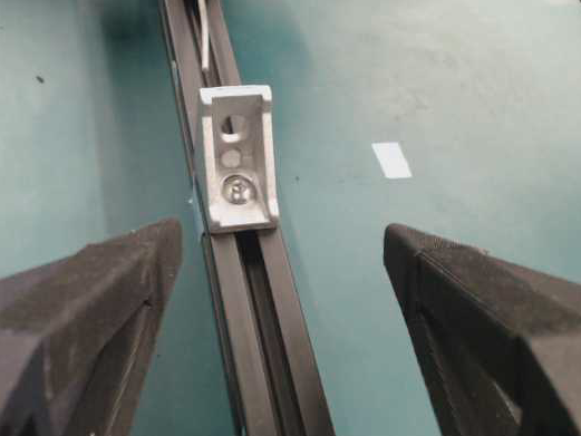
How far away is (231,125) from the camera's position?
0.641ft

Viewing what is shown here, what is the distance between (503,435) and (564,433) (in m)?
0.036

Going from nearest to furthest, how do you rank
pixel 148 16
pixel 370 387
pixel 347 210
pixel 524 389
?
pixel 524 389, pixel 370 387, pixel 347 210, pixel 148 16

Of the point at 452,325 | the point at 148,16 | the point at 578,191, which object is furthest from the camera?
the point at 148,16

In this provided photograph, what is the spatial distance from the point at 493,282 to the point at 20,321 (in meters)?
0.072

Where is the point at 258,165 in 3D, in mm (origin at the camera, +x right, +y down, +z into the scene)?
(-9, -14, 194)

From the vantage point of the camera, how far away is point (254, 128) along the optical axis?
192 mm

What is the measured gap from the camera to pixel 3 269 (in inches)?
8.41

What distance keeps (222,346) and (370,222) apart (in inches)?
3.41

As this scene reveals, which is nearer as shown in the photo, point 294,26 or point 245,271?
point 245,271

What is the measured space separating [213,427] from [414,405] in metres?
0.058

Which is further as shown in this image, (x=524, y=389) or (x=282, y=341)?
(x=282, y=341)

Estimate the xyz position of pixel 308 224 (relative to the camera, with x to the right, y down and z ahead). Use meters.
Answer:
(0.006, 0.002, 0.243)

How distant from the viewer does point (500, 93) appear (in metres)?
0.301

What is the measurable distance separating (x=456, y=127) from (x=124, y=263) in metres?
0.187

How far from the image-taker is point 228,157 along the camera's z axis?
0.640 feet

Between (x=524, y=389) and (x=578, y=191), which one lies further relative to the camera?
(x=578, y=191)

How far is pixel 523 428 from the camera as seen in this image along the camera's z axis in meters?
0.094

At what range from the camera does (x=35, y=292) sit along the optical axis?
0.108 meters

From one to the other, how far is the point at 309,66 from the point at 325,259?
9.9 cm

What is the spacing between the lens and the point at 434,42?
1.042 feet

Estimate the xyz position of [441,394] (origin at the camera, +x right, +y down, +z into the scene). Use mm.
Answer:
(28, 33, 132)

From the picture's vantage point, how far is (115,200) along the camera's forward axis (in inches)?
9.30
